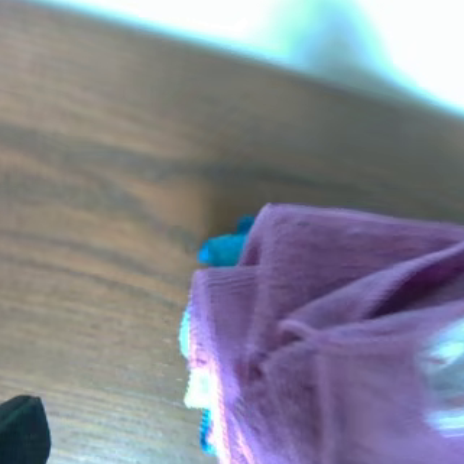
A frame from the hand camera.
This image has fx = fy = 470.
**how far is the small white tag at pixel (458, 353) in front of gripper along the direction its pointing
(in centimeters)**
4.5

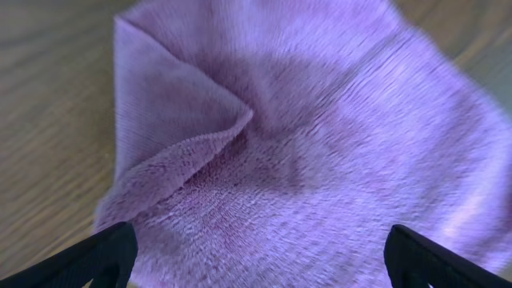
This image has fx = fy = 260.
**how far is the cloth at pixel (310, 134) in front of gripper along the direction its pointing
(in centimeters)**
9.2

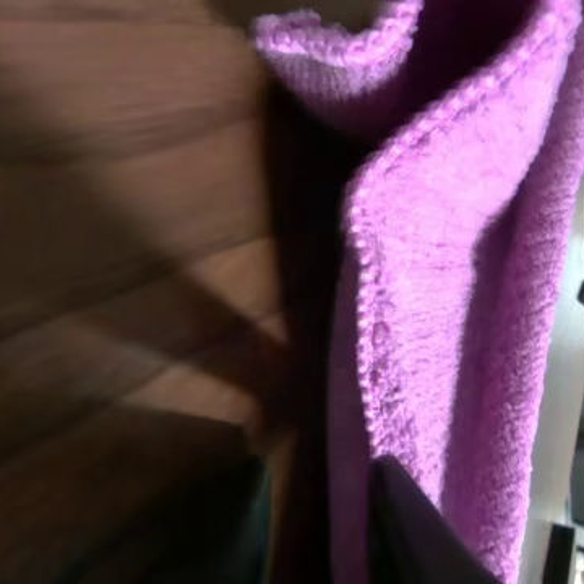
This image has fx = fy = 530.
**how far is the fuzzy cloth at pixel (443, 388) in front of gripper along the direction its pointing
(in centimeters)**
7.7

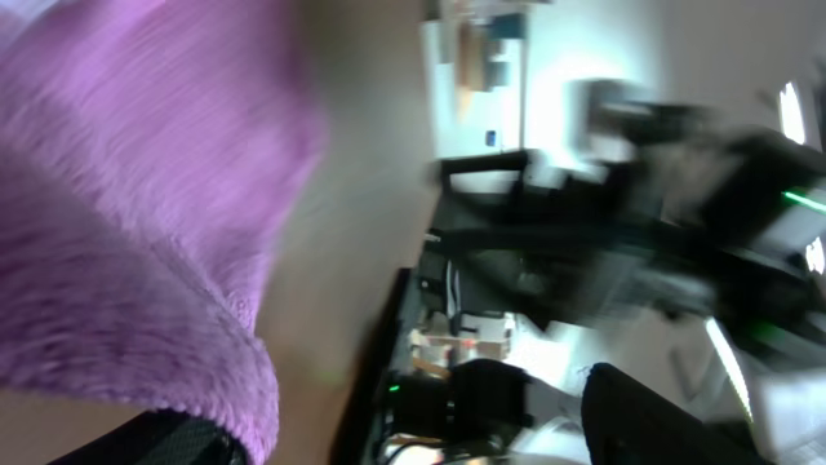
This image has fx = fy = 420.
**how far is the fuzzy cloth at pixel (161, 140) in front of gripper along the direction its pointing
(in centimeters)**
11.7

